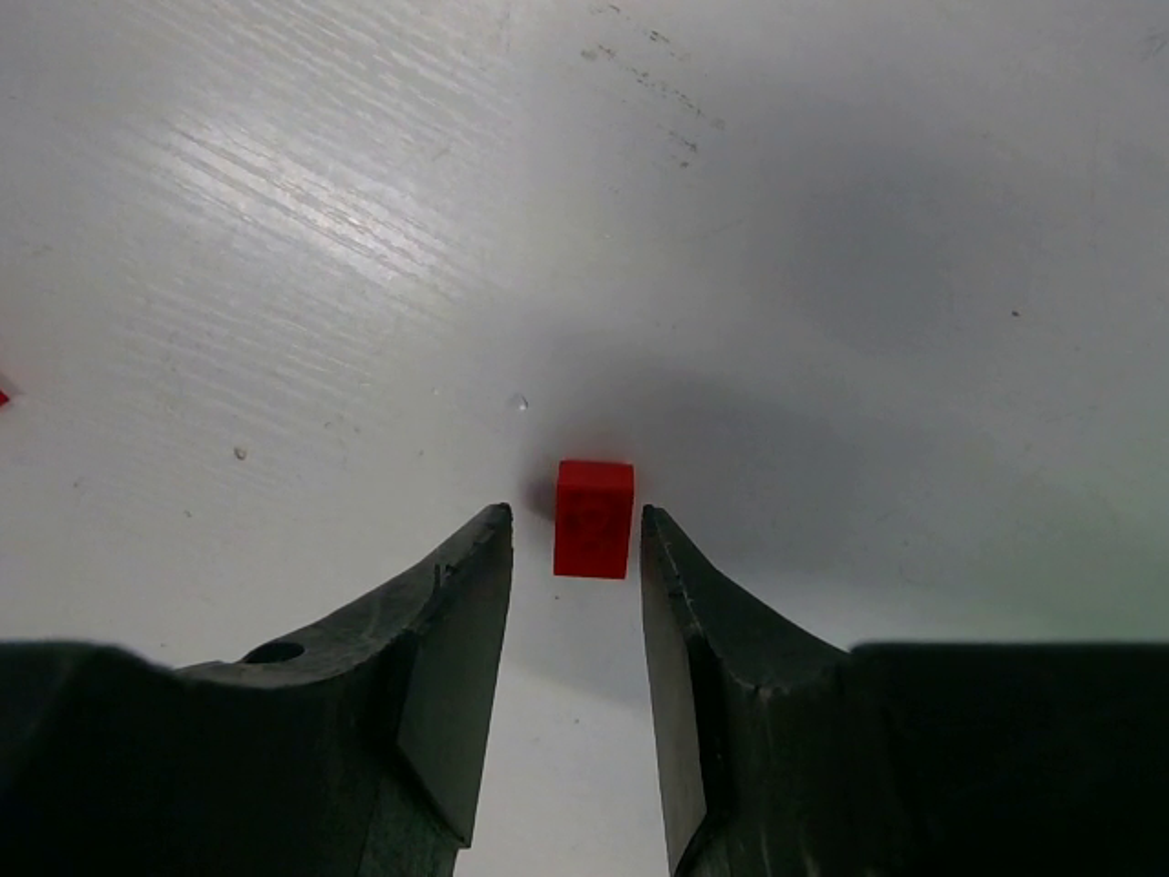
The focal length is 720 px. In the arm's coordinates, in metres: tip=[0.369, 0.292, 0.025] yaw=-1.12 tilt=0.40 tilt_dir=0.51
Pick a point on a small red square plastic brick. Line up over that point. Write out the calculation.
Small red square plastic brick: at (594, 492)
Where the gripper would land: (574, 516)
Error right in the image: about 0.004 m
Error up in the image: about 0.006 m
Image right, in the arm's axes = (cos(yaw), sin(yaw)) = (cos(-1.12), sin(-1.12)) = (0.436, -0.900)
Image up, in the arm's axes = (-sin(yaw), cos(yaw)) = (0.900, 0.436)
Move = error right * image right + error up * image up = 0.004 * (0.436, -0.900) + 0.006 * (0.900, 0.436) = (0.007, -0.001) m
Goal = tip + move = (0.369, 0.292) + (0.007, -0.001) = (0.376, 0.291) m
Distance to move = sqrt(0.007^2 + (-0.001)^2) = 0.007 m
Lined up before the move (within 0.02 m)? 0.007 < 0.02, so yes
